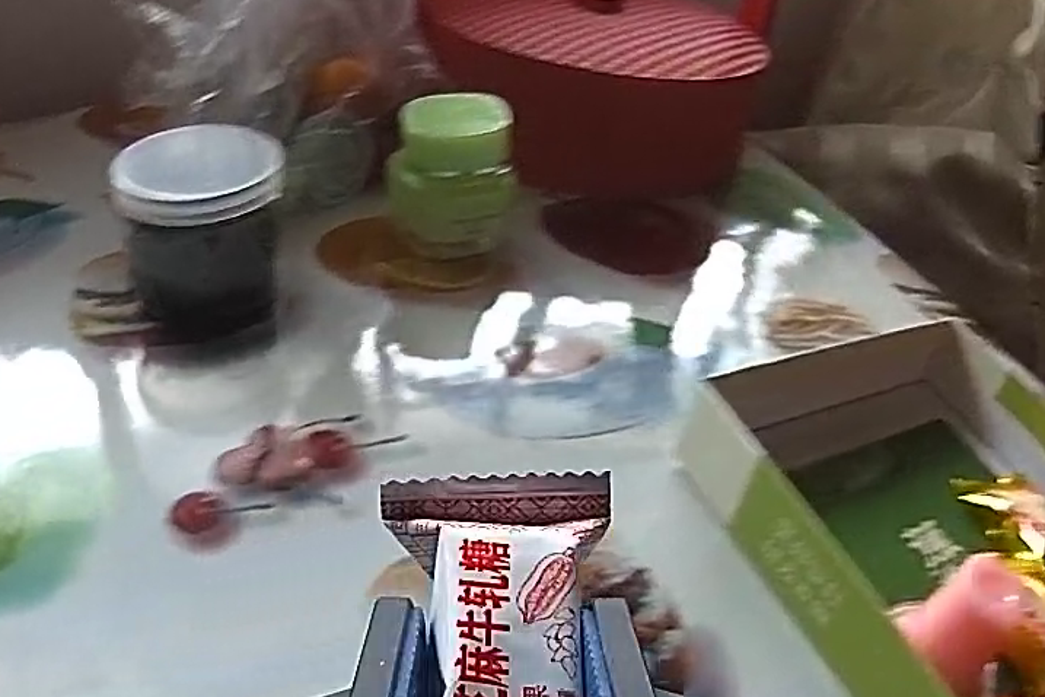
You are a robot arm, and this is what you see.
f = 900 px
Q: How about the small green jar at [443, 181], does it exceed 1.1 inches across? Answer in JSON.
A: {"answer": true}
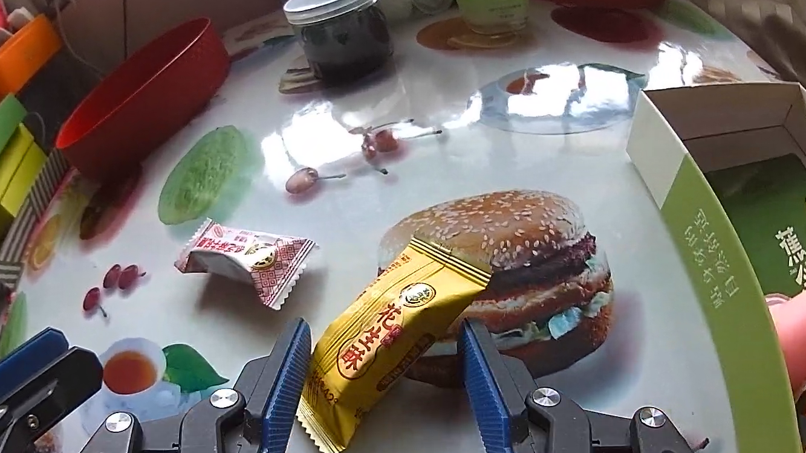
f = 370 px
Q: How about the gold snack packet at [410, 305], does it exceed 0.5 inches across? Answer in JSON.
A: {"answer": true}
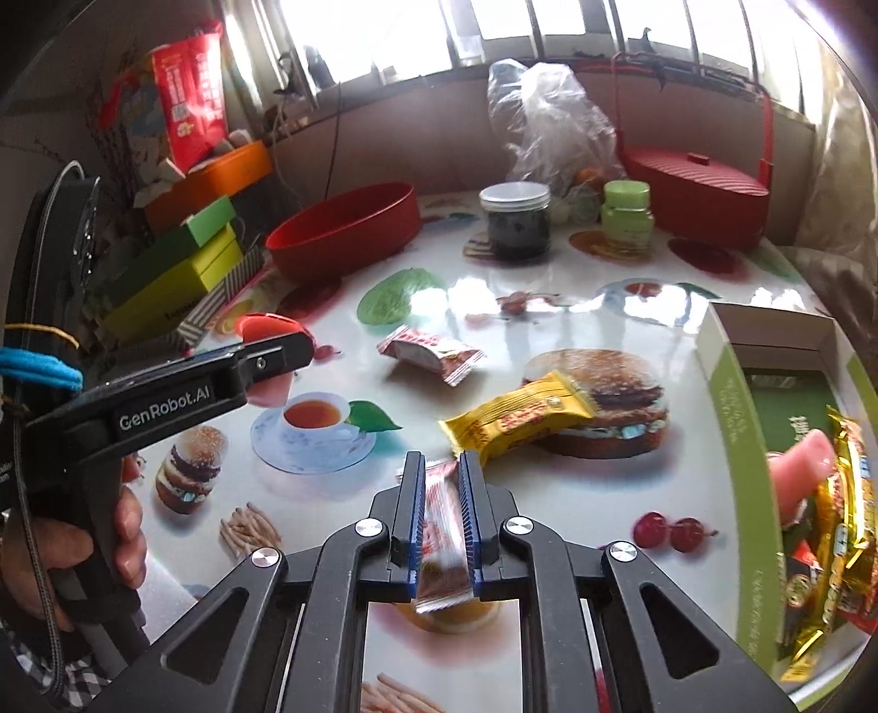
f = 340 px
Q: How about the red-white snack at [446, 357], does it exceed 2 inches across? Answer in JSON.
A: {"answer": false}
